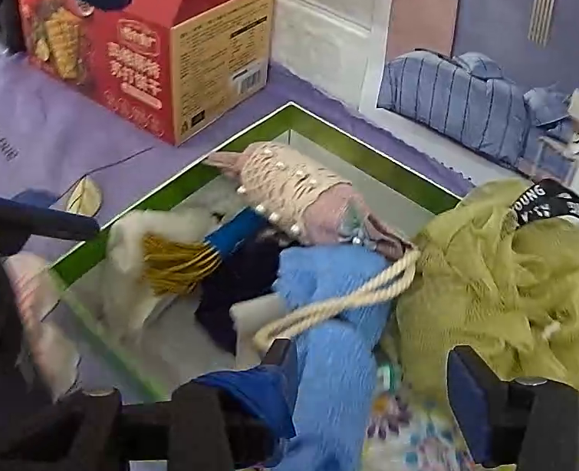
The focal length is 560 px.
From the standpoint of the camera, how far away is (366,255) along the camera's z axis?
0.282m

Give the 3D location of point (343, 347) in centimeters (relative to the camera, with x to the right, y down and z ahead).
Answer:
(2.2, 4.7, 23.6)

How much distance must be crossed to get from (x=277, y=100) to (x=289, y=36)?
0.199 ft

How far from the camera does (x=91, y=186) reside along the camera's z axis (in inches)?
16.65

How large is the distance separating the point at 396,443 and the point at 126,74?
1.133 ft

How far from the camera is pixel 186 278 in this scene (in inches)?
12.26

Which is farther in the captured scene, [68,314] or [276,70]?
[276,70]

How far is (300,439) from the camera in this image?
217mm

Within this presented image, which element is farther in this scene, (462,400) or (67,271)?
(67,271)

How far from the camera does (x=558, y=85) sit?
326 millimetres

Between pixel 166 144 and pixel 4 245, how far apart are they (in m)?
0.323

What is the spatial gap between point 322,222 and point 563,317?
0.435ft

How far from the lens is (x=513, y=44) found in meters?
0.336

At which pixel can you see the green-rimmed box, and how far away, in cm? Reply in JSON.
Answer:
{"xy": [377, 157], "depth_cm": 37.2}

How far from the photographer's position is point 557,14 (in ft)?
0.965

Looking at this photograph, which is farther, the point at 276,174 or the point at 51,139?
the point at 51,139

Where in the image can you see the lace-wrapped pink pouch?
[293, 194]

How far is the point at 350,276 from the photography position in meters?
0.266

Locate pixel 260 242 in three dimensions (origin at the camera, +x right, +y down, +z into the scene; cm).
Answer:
(-1.7, 0.4, 33.8)
